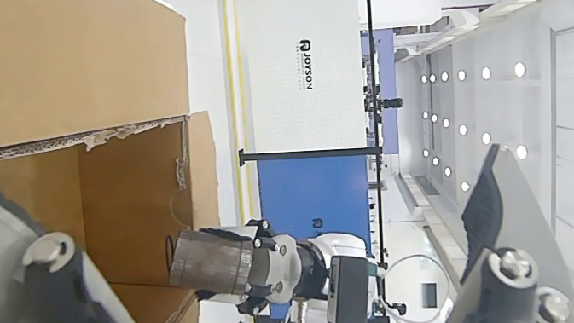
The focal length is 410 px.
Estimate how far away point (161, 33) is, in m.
0.391
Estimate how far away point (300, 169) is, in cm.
331.2
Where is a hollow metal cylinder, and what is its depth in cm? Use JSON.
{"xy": [211, 262], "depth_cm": 37.0}
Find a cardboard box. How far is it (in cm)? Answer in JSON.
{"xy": [83, 131], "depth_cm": 28.1}
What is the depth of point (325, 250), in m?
0.501
